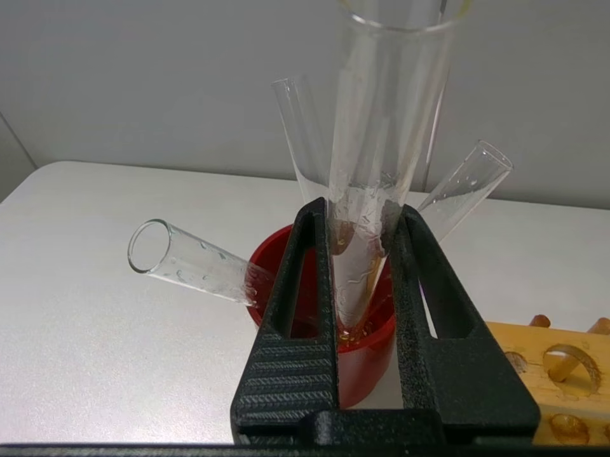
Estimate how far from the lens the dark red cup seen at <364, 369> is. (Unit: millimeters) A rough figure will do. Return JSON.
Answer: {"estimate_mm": 199}
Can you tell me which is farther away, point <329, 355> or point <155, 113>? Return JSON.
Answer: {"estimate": "point <155, 113>"}
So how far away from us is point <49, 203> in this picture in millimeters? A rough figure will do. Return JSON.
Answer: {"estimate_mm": 403}
